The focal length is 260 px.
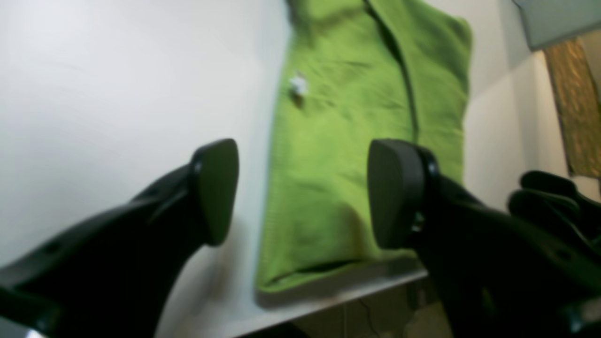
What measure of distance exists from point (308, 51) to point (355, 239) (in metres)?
0.134

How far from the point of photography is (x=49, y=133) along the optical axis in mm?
116

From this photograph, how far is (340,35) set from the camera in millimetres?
196

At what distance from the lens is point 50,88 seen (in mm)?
118

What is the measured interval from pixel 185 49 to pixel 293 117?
7.6 cm

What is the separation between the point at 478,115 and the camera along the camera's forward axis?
329mm

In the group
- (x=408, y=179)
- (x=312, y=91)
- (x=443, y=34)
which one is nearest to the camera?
(x=408, y=179)

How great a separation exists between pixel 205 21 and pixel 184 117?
6.6 centimetres

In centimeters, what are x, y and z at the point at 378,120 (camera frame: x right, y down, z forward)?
(5.9, -4.2, 20.8)

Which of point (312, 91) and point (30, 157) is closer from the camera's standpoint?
point (30, 157)

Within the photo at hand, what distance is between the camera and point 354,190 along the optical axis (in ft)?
0.586

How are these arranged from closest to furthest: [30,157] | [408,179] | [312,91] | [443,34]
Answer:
1. [408,179]
2. [30,157]
3. [312,91]
4. [443,34]

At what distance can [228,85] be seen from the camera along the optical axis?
0.161 m

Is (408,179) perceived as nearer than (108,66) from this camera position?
Yes

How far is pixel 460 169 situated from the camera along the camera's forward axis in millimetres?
248

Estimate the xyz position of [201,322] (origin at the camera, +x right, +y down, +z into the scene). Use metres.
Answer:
(-0.055, 0.079, 0.133)

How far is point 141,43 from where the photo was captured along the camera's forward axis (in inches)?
5.53

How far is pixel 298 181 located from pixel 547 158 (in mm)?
497

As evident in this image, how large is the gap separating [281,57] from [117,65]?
99mm

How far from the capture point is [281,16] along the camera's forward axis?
0.189 metres

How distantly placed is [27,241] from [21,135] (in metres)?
0.047

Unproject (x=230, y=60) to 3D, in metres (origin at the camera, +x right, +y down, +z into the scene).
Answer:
(-0.048, -0.071, 0.164)
